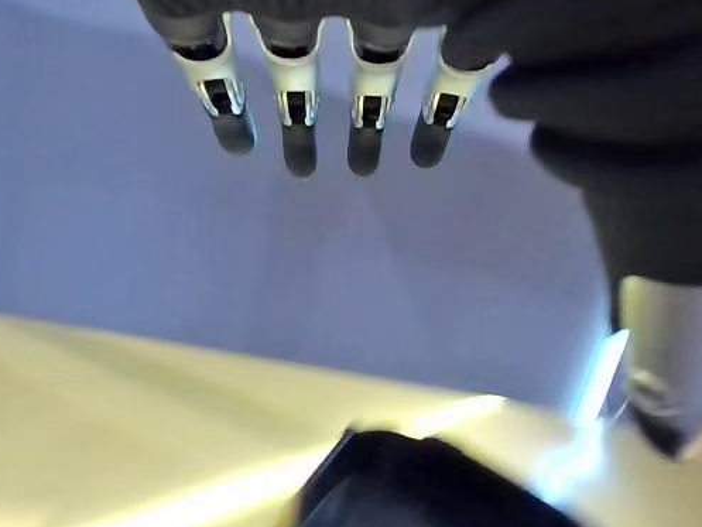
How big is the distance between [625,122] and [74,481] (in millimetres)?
160

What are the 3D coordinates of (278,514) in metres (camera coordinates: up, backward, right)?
(-0.074, -0.123, -0.021)

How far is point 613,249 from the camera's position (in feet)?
0.24

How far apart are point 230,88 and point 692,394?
14.3 cm

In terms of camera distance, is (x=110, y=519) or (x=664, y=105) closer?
(x=664, y=105)

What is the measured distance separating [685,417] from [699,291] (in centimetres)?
2.7

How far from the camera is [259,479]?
14.2cm

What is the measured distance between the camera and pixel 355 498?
0.12 metres

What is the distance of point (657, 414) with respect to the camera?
3.36 inches

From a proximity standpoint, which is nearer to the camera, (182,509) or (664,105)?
(664,105)

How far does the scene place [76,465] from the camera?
0.13 metres

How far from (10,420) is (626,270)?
0.584 feet

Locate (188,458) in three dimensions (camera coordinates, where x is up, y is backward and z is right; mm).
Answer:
(-78, -166, -64)

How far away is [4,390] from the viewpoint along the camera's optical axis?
6.07 inches

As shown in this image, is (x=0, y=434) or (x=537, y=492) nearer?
(x=0, y=434)

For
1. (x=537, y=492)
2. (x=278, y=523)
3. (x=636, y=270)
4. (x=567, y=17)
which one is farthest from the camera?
(x=537, y=492)

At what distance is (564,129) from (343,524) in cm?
11.3

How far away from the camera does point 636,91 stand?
5.2cm

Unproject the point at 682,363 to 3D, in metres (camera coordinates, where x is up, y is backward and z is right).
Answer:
(-0.018, -0.082, 0.060)

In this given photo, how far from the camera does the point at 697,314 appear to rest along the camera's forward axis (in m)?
0.07

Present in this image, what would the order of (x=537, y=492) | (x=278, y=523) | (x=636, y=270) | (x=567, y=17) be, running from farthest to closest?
(x=537, y=492), (x=278, y=523), (x=636, y=270), (x=567, y=17)

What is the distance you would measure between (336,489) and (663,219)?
0.10m

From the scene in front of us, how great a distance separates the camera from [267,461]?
0.16 meters
